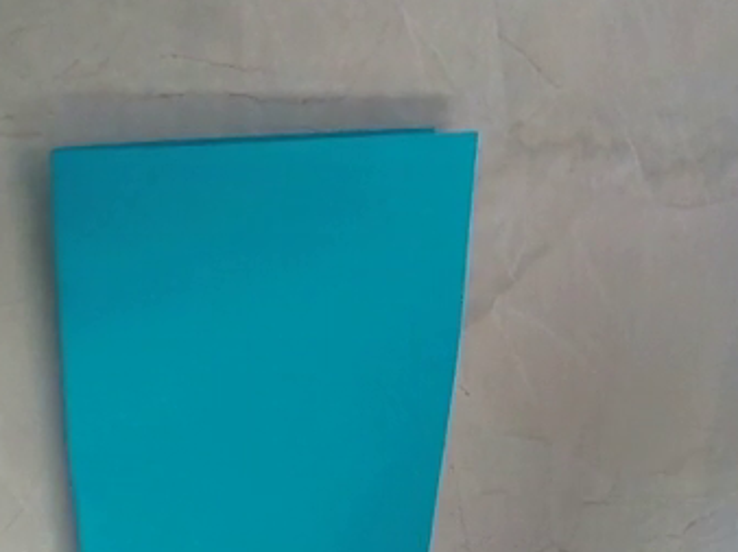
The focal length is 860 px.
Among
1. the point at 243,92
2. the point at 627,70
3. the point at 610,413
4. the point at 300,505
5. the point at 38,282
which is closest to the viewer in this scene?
the point at 38,282

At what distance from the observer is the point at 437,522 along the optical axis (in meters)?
0.223

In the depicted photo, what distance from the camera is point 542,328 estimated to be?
0.243 meters

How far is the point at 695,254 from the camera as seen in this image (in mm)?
298

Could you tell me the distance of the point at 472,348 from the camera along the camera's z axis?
0.223 metres

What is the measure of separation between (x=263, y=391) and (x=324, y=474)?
0.093 ft

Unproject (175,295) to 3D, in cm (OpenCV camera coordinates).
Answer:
(-3.6, 0.4, 15.7)

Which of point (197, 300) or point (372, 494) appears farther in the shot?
point (372, 494)

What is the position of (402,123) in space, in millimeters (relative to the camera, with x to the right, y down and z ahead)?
(7, -33, 194)

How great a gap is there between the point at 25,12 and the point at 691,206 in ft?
0.730

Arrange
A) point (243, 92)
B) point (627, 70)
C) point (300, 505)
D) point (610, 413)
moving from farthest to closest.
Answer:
point (610, 413) > point (627, 70) > point (300, 505) > point (243, 92)

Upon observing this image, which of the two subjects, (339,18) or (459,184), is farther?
(459,184)

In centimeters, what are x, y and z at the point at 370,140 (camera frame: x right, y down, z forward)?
(0.0, -2.7, 17.7)

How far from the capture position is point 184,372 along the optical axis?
0.526ft

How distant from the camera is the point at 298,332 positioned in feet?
0.571

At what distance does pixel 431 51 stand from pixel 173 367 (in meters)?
0.091

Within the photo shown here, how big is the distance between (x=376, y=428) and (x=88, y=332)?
75mm

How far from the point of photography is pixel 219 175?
159 millimetres

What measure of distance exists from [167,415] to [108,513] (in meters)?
0.021

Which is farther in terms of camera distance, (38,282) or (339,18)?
(339,18)

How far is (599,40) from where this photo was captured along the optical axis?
9.47 inches

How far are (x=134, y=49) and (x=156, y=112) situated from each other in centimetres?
1.1

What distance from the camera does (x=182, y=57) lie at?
15.4 centimetres
